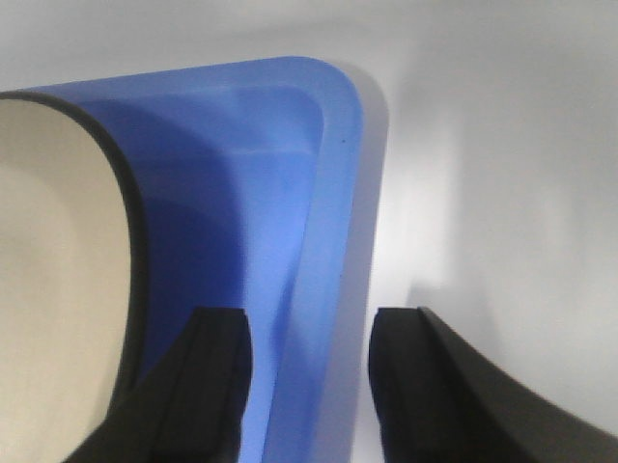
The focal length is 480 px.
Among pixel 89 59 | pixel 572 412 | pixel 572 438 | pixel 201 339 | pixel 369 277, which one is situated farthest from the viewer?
pixel 89 59

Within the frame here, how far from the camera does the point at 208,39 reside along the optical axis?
266 mm

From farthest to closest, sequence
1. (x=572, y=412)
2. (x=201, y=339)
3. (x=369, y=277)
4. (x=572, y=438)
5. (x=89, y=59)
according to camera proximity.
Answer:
1. (x=89, y=59)
2. (x=369, y=277)
3. (x=572, y=412)
4. (x=201, y=339)
5. (x=572, y=438)

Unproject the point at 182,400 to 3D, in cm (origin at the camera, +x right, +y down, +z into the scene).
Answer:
(-2.1, 3.1, 8.0)

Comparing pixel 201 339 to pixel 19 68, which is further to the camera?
pixel 19 68

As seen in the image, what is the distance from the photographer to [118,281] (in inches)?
6.23

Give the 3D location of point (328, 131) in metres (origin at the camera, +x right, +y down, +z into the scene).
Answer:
(0.007, -0.031, 0.175)

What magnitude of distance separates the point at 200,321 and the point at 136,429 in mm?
31

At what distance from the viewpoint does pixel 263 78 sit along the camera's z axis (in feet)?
0.624

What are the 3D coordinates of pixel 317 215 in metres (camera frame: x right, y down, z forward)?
(0.003, 0.000, 0.163)

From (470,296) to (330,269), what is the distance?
2.41 inches

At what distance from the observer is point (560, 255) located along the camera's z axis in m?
0.178

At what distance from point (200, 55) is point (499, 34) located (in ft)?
0.499

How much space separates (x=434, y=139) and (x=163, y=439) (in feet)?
0.553

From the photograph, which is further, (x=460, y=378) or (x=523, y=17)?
(x=523, y=17)

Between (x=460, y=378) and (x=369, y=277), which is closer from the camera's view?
(x=460, y=378)

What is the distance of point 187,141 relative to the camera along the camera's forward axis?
21.8 cm

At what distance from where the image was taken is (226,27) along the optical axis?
0.872 ft

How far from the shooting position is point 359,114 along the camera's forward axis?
17.6 cm

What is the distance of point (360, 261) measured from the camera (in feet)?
0.623

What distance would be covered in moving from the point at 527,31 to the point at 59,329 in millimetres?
228

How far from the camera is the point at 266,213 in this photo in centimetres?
20.4

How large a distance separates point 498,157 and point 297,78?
8.7 centimetres
